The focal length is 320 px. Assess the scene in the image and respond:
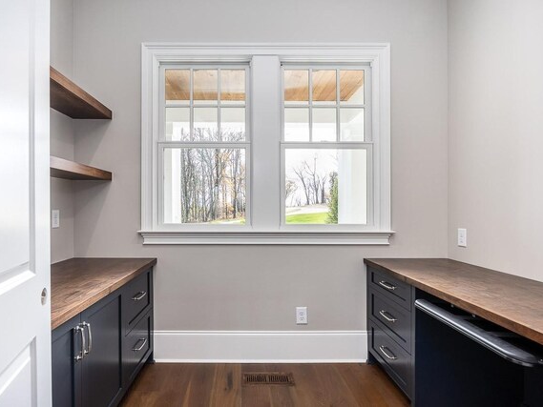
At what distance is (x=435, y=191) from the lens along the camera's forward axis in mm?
2523

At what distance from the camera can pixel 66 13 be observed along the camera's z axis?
236 cm

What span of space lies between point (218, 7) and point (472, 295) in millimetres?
2552

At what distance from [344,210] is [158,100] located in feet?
5.61

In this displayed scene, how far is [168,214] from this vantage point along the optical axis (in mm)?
2559

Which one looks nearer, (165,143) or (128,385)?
(128,385)

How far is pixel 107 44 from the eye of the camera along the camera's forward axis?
8.07 ft

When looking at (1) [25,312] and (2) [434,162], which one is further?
(2) [434,162]

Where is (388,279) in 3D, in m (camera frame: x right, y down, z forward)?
(0.78, 0.51, 2.14)

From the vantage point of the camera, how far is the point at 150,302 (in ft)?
7.82

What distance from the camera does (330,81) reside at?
2598 mm

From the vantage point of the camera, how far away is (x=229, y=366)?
7.77 feet

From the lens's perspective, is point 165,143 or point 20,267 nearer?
point 20,267

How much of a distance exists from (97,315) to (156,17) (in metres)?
2.17

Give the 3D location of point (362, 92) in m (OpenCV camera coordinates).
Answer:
(0.73, -0.90, 2.60)

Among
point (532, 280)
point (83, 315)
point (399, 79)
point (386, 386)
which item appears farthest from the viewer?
point (399, 79)

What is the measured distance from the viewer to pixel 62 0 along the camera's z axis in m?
2.30

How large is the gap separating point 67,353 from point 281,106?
2.07m

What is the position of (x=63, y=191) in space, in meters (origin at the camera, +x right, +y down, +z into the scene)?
(-1.50, -0.09, 2.32)

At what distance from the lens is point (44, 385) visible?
947 mm

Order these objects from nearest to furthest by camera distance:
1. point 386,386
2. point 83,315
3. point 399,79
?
point 83,315
point 386,386
point 399,79

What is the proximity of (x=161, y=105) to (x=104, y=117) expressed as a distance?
0.43 meters

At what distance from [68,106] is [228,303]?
70.2 inches
